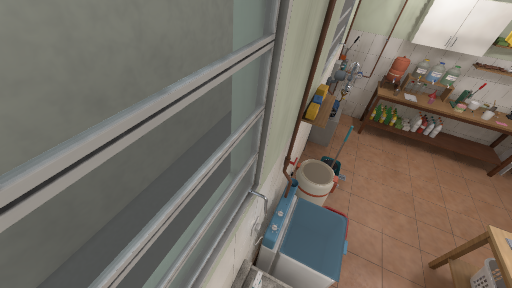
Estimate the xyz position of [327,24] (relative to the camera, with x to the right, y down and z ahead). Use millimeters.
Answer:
(269, -449, 778)

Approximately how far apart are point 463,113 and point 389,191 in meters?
1.624

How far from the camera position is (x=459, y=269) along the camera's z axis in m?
1.905

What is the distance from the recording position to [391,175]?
309.9 cm

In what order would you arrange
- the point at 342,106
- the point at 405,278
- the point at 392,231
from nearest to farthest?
the point at 405,278, the point at 392,231, the point at 342,106

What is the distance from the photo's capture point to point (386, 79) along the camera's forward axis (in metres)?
3.341

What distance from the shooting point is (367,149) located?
349.6 centimetres

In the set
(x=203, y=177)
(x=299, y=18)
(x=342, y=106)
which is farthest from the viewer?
(x=342, y=106)

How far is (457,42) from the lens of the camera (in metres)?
2.769

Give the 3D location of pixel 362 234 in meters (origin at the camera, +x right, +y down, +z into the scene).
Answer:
(1.217, 1.034, 2.365)

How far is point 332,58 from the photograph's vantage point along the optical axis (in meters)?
2.028

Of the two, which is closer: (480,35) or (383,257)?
(383,257)

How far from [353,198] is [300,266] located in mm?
1727

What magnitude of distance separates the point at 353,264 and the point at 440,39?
3.141 metres

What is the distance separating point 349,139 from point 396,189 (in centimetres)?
108.5

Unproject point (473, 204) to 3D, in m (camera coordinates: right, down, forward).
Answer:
(2.982, 0.829, 2.838)

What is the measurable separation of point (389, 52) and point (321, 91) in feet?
9.206

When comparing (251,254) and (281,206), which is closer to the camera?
(281,206)

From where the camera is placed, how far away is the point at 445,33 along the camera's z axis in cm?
276.8

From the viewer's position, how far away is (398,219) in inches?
100.56

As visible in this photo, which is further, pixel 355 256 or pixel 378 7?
pixel 378 7

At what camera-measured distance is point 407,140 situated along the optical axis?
3.794 meters

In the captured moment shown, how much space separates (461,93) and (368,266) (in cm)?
313.1
